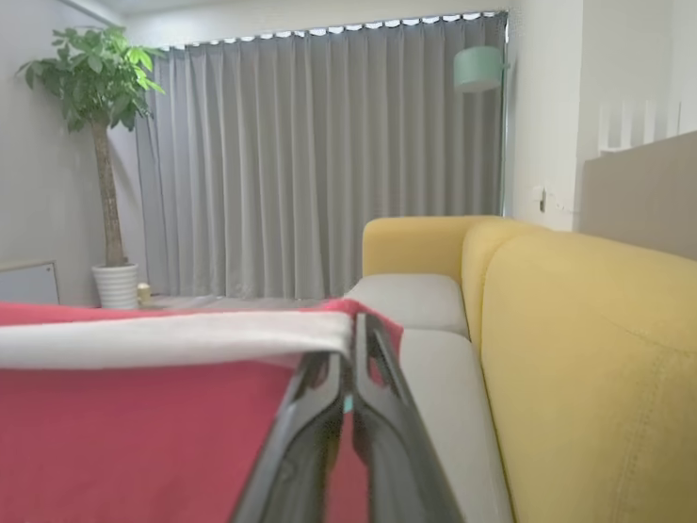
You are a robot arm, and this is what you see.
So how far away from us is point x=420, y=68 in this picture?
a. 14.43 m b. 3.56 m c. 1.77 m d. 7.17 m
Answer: b. 3.56 m
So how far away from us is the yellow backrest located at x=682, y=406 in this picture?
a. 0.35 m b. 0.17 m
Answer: a. 0.35 m
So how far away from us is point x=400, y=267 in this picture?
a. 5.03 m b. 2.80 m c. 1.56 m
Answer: b. 2.80 m
